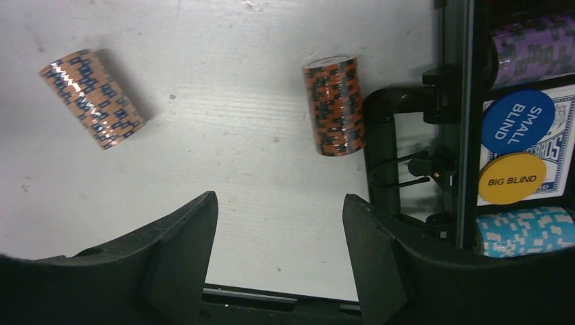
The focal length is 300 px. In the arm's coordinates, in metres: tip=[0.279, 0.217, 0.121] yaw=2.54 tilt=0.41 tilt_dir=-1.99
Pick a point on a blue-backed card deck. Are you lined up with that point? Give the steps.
Blue-backed card deck: at (552, 149)
Spot straight below the gripper: (291, 123)
Offset right in the image ≈ 0.198 m
Offset up in the image ≈ -0.005 m
Image right, in the arm's axes = (cos(yaw), sin(yaw)) = (cos(2.54), sin(2.54)) = (-0.824, 0.566)
Image up, in the arm's axes = (-sin(yaw), cos(yaw)) = (-0.566, -0.824)
Move = offset right × image right + offset up × image up = 0.198 × (-0.824, 0.566) + (-0.005) × (-0.566, -0.824) = (-0.160, 0.116) m
Target = tip + move = (0.279, 0.217) + (-0.160, 0.116) = (0.119, 0.333) m
Length of the move = √((-0.160)² + 0.116²) = 0.198 m
Lined up (within 0.02 m)? 0.198 ≥ 0.02, so no
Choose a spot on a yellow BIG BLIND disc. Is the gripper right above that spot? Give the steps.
Yellow BIG BLIND disc: at (512, 177)
Spot straight below the gripper: (291, 123)
Offset right in the image ≈ 0.173 m
Offset up in the image ≈ -0.027 m
Image right, in the arm's axes = (cos(yaw), sin(yaw)) = (cos(2.54), sin(2.54)) = (-0.824, 0.566)
Image up, in the arm's axes = (-sin(yaw), cos(yaw)) = (-0.566, -0.824)
Move = offset right × image right + offset up × image up = 0.173 × (-0.824, 0.566) + (-0.027) × (-0.566, -0.824) = (-0.127, 0.120) m
Target = tip + move = (0.279, 0.217) + (-0.127, 0.120) = (0.152, 0.337) m
Length of the move = √((-0.127)² + 0.120²) = 0.175 m
Lined up (within 0.02 m)? 0.175 ≥ 0.02, so no
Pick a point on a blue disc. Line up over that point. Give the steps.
Blue disc: at (520, 115)
Spot straight below the gripper: (291, 123)
Offset right in the image ≈ 0.161 m
Offset up in the image ≈ 0.022 m
Image right, in the arm's axes = (cos(yaw), sin(yaw)) = (cos(2.54), sin(2.54)) = (-0.824, 0.566)
Image up, in the arm's axes = (-sin(yaw), cos(yaw)) = (-0.566, -0.824)
Move = offset right × image right + offset up × image up = 0.161 × (-0.824, 0.566) + 0.022 × (-0.566, -0.824) = (-0.145, 0.073) m
Target = tip + move = (0.279, 0.217) + (-0.145, 0.073) = (0.134, 0.290) m
Length of the move = √((-0.145)² + 0.073²) = 0.162 m
Already lined up (within 0.02 m)? 0.162 ≥ 0.02, so no
